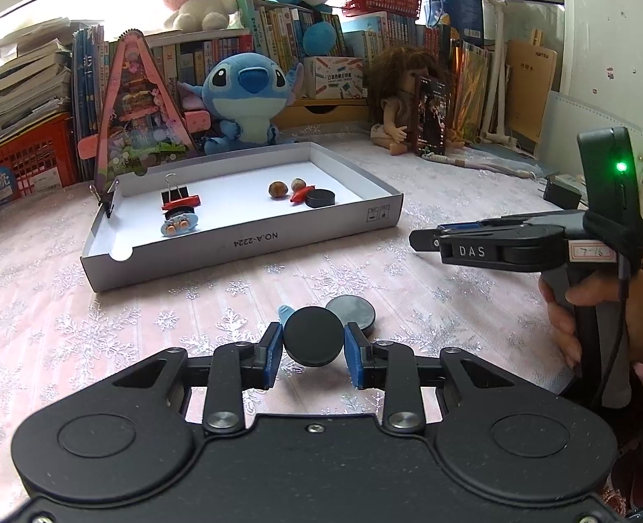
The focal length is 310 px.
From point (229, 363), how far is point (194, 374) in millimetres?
18

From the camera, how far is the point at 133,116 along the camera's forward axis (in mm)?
367

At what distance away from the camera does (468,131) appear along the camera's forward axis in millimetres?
735

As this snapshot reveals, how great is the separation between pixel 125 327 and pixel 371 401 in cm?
17.0

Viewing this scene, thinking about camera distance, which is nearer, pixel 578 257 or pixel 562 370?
pixel 578 257

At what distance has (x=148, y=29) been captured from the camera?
47.1cm

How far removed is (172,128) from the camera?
401mm

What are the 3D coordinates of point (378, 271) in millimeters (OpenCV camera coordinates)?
(47, 8, 252)

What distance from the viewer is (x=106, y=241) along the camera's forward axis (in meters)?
0.252

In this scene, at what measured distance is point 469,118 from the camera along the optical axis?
0.717 m

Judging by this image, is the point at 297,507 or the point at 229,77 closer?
the point at 297,507

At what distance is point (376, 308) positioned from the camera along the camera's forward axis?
216 mm

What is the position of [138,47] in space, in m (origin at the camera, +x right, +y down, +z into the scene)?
(-0.255, -0.299, 0.298)

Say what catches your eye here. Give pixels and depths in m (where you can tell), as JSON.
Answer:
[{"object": "white box lid", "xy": [248, 241], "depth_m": 0.246}, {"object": "blue clip", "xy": [283, 312]}, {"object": "grey disc", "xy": [352, 313], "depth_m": 0.196}, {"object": "black disc", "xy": [314, 336], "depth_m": 0.149}]

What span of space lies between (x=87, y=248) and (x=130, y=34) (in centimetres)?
31.9

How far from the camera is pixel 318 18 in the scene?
0.516 m

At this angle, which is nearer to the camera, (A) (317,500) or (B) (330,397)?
(A) (317,500)

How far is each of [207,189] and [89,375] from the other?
0.284 m
